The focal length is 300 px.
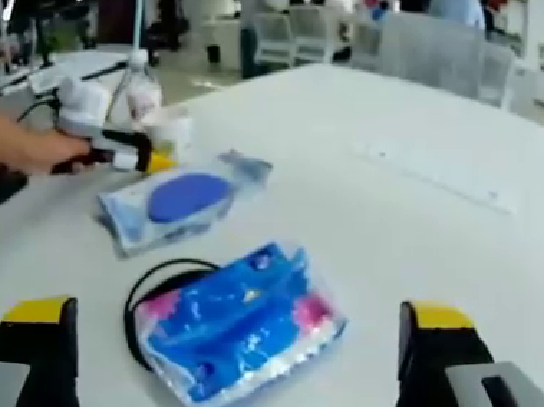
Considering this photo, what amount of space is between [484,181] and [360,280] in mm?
305

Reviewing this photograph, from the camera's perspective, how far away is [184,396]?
0.158 m

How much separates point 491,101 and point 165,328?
175.6 cm

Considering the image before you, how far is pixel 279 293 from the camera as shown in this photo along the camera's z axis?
8.38 inches

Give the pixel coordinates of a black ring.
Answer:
[149,290]

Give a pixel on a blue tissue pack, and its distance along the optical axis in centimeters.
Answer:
[238,323], 19.5 centimeters

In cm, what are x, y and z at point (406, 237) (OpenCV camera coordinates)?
(15.3, 4.1, 31.9)

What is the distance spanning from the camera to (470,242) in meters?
0.303

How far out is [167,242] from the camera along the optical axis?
31.5 cm

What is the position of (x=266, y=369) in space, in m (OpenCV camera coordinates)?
(-0.001, 0.112, 0.184)

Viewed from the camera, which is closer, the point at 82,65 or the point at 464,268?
the point at 464,268

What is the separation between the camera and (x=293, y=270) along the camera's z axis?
214 millimetres

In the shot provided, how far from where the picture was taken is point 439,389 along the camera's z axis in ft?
0.196

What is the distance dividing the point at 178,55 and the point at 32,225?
15.909ft

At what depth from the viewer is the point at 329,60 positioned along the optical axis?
2.393 m

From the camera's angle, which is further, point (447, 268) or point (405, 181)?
point (405, 181)

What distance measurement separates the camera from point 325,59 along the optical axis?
7.816ft

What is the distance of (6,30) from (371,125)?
4.804m

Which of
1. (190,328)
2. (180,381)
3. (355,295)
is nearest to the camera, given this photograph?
(180,381)
